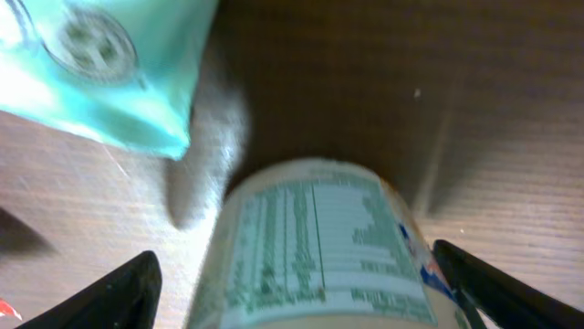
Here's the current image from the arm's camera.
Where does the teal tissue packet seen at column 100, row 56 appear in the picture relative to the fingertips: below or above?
above

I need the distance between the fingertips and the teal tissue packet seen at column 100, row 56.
roughly 3.0 inches

